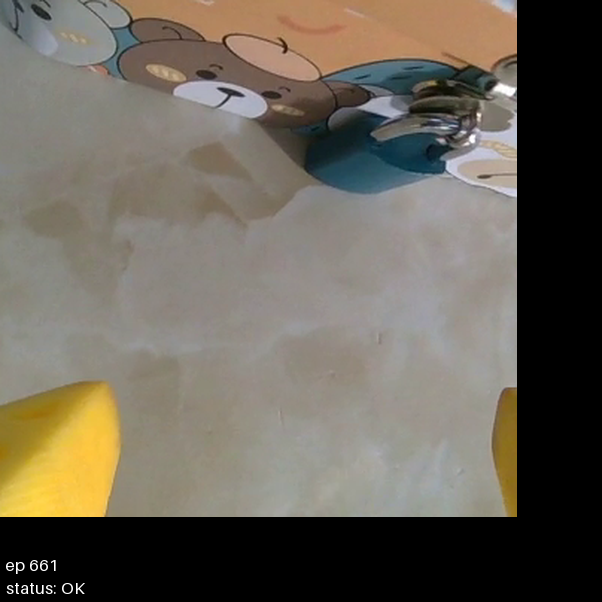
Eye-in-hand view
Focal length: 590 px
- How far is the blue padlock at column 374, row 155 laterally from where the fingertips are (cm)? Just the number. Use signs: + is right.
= 1.5
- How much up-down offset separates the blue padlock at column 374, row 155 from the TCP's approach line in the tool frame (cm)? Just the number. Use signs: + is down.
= -2.4
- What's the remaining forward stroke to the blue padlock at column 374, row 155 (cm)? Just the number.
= 5.2
